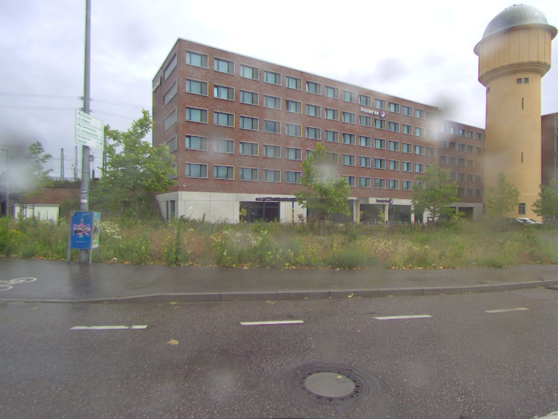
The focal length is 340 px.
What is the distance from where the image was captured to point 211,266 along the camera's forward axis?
8700 millimetres

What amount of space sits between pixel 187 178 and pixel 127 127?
2086 cm

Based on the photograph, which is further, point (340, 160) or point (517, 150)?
point (517, 150)

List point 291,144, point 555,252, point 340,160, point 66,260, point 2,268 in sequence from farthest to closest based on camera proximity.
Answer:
point 340,160 → point 291,144 → point 555,252 → point 2,268 → point 66,260

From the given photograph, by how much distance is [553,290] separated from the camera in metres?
7.12

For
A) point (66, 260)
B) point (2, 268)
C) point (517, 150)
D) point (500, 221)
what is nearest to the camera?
point (66, 260)

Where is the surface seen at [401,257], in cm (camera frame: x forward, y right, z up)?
(962, 347, -130)

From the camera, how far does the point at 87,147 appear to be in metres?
8.67

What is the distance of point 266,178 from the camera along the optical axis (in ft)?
143

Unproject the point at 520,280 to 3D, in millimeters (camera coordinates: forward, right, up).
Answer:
(8003, 5758, -1624)

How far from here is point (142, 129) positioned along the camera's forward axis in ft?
59.6

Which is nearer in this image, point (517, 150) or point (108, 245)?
point (108, 245)

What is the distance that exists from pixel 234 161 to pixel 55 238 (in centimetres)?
3251

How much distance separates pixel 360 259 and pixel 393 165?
50.6 meters

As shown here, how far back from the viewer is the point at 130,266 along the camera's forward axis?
8674 mm

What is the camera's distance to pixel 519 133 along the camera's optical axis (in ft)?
190

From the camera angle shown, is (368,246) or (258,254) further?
(368,246)

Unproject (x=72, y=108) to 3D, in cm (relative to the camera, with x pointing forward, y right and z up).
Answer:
(808, -475, 222)

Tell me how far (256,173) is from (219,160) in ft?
16.3

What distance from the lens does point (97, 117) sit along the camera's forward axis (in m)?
8.94

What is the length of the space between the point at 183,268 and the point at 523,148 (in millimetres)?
67412

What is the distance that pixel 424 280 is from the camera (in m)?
9.65

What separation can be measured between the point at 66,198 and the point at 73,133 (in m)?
40.9
